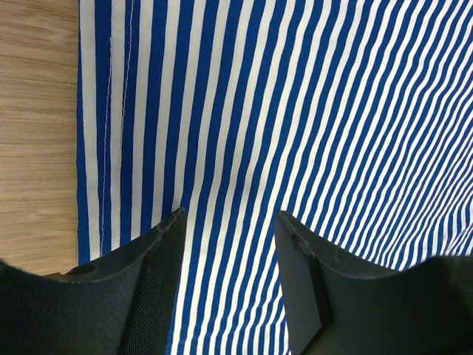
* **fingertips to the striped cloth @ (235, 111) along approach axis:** 3cm.
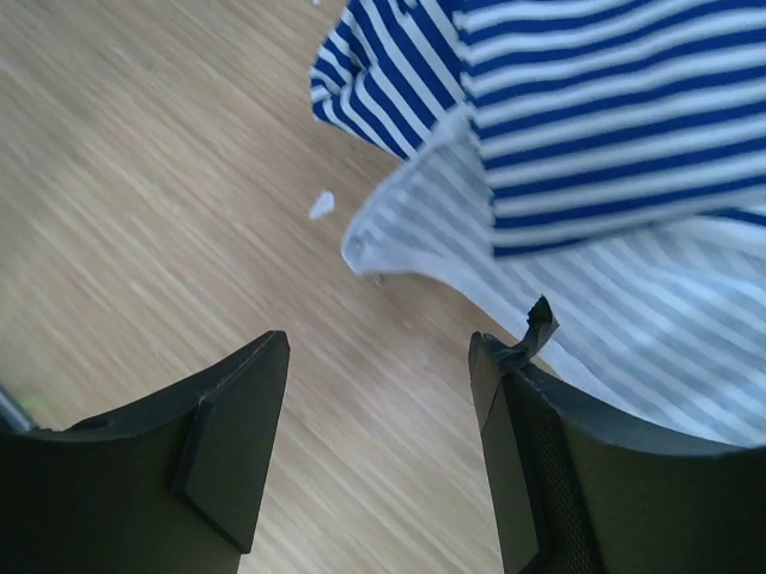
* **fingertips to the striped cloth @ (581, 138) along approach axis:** 4cm.
